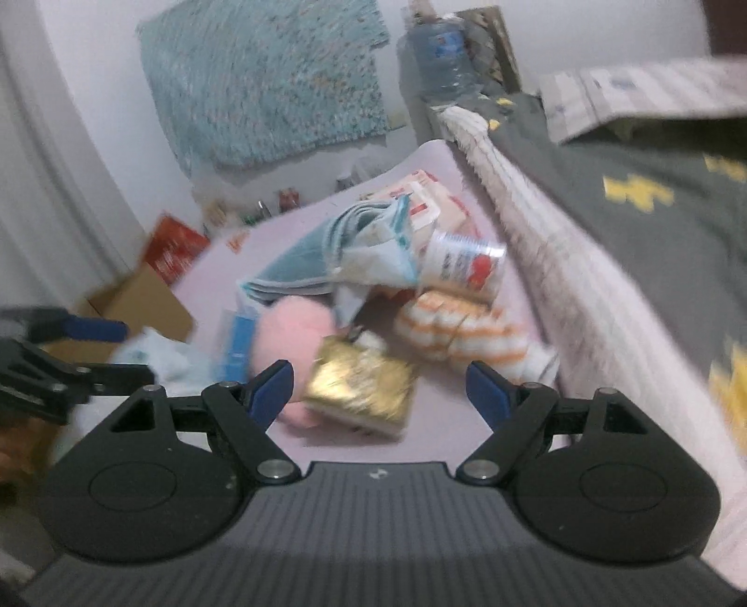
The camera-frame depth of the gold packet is nine inches.
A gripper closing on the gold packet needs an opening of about three inches.
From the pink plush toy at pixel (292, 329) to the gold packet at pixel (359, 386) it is three inches.
